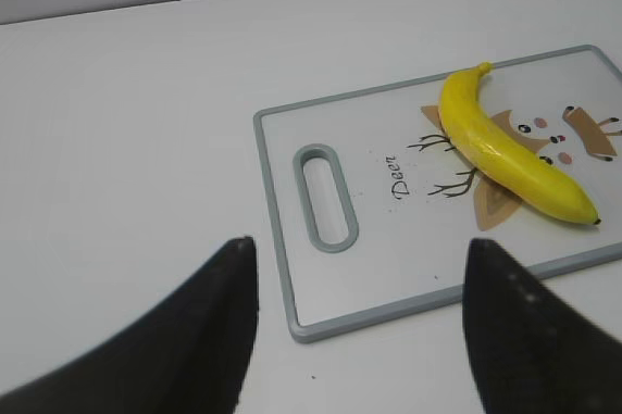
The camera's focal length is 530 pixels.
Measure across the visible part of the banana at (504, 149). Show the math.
True size ≈ 15.9 cm
Opposite edges: (450, 75), (554, 217)
Size in the image = √((554 − 450)² + (217 − 75)²) = 176 px
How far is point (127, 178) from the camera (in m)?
0.478
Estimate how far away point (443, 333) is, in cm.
38.0
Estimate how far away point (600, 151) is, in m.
0.476
